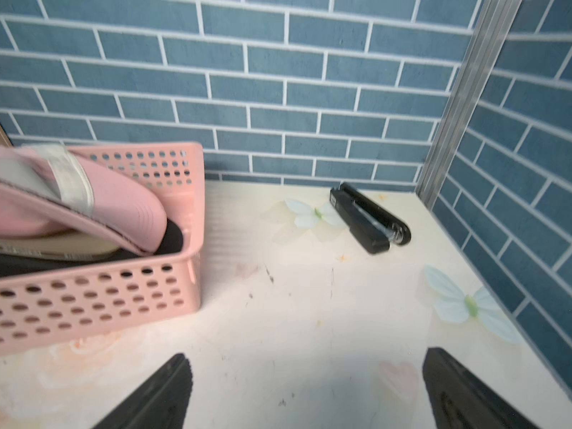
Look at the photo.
Estimate how far from the lens the spot at pixel (130, 324) is. about 0.237 meters
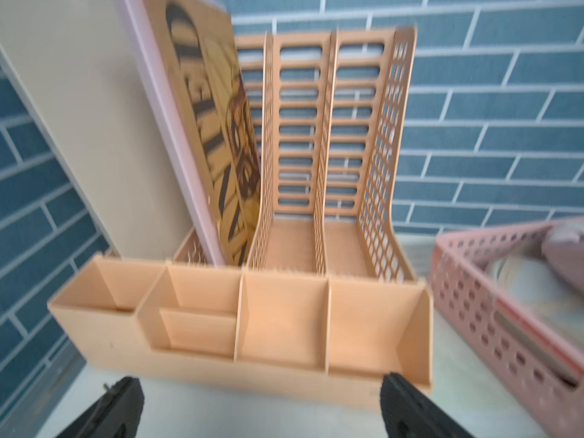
Estimate how far from the lens the spot at pixel (138, 211) is. about 0.260 meters
